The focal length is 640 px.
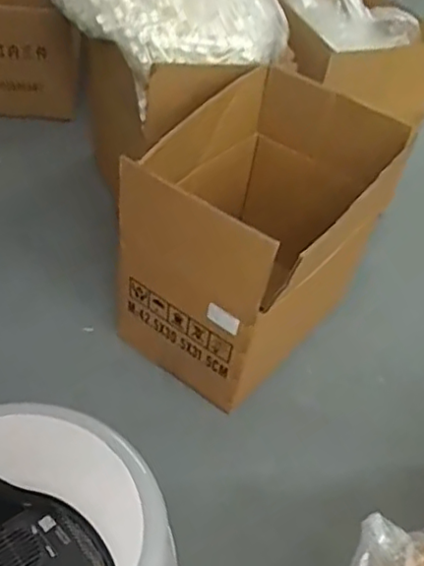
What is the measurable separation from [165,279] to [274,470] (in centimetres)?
43.9

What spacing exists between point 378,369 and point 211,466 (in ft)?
1.298

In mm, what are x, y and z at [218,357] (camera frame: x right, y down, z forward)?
(12, 137, 1159)

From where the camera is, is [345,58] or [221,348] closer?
[221,348]

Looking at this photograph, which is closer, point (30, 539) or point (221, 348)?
point (30, 539)

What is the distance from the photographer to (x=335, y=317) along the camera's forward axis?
55.05 inches

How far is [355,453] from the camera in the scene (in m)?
1.249

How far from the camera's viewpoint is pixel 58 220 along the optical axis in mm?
1781

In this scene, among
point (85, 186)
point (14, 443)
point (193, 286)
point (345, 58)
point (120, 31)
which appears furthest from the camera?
point (85, 186)

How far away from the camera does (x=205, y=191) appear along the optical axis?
136.0 centimetres

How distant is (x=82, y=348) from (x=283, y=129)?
2.051 feet

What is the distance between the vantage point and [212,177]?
4.407 feet

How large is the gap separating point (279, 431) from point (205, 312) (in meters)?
0.318

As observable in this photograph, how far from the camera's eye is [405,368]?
136.3cm

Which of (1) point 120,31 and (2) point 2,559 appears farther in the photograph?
(1) point 120,31

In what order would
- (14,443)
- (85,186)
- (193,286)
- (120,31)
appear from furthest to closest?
1. (85,186)
2. (120,31)
3. (193,286)
4. (14,443)

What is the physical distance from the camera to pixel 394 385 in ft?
4.351

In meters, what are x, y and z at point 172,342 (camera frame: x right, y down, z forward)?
(-0.076, 0.114, 1.221)

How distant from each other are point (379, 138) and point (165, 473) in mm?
776

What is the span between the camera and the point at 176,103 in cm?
129.0

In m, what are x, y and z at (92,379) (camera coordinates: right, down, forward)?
(-0.259, 0.210, 1.364)

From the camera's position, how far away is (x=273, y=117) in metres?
1.332

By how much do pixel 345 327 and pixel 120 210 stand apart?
0.544 m
